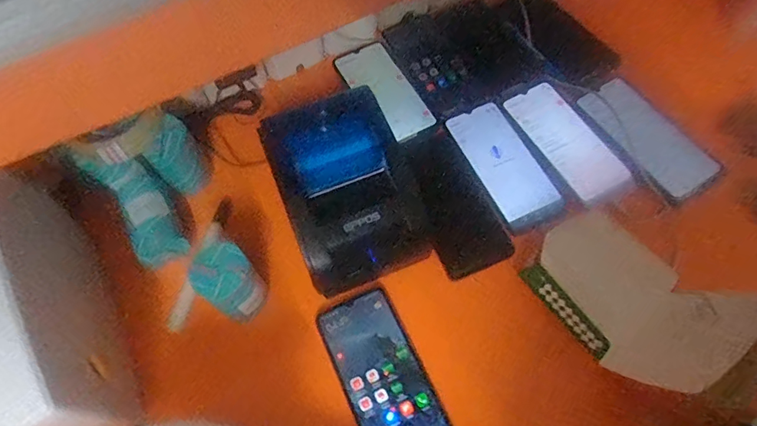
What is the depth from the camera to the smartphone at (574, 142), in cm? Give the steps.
Edges: (522, 93), (611, 192)
True size across the line of sight ≈ 14.6 cm
Apparent size = √((611 − 522)² + (192 − 93)²) = 133 px
Focal length ≈ 460 px
Distance = focal length × true size / apparent size = 460 × 14.6 / 133 = 50.5 cm
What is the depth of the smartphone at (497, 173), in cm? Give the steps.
Edges: (469, 112), (537, 220)
True size across the line of sight ≈ 14.1 cm
Apparent size = √((537 − 469)² + (220 − 112)²) = 128 px
Distance = focal length × true size / apparent size = 460 × 14.1 / 128 = 50.7 cm
